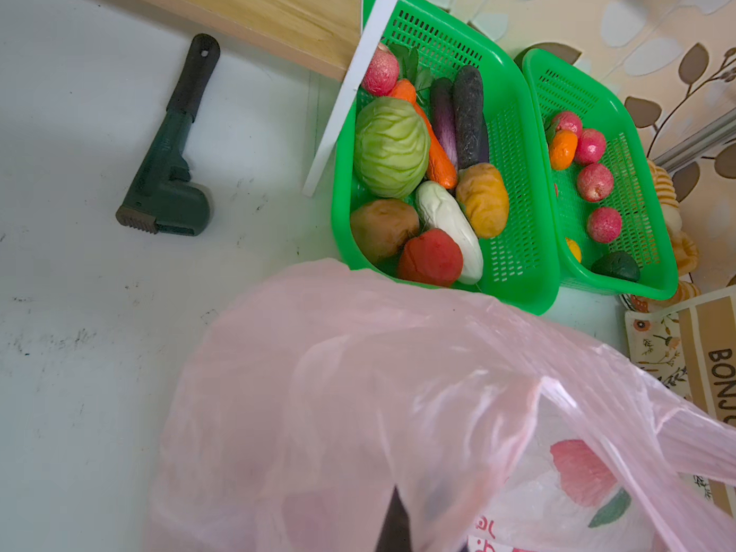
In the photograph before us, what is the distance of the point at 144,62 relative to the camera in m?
0.40

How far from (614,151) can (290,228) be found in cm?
59.0

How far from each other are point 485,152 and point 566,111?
25.6 centimetres

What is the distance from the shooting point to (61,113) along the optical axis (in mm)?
356

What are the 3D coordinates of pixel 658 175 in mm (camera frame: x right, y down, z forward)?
(621, -202, 677)

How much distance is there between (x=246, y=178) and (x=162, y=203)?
85mm

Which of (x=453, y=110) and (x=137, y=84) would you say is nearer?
(x=137, y=84)

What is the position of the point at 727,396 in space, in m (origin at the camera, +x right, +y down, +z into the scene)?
(0.461, 0.144, 0.383)

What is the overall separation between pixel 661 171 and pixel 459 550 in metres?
0.93

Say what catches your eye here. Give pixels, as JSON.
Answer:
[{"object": "thin translucent pink plastic bag", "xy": [334, 390]}]

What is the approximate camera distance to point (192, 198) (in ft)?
1.14

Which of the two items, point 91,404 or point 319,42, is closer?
point 319,42

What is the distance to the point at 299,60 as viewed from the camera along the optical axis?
266mm

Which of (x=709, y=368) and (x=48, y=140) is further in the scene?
(x=709, y=368)

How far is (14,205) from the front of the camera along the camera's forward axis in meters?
0.32

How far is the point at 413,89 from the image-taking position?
47.2 centimetres

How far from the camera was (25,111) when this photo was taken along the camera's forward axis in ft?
1.14

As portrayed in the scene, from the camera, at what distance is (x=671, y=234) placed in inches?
23.21
